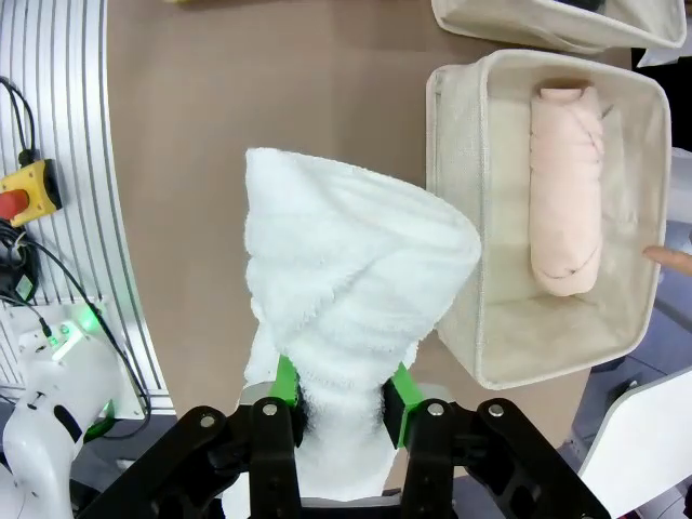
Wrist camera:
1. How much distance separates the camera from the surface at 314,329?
Close to 0.117 m.
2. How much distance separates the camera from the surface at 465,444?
Close to 0.102 m.
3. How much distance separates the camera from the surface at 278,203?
Close to 0.114 m.
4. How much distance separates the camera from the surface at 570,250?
Close to 0.342 m.
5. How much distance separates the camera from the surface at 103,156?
Close to 0.449 m.
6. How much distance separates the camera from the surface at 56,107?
Close to 0.420 m.
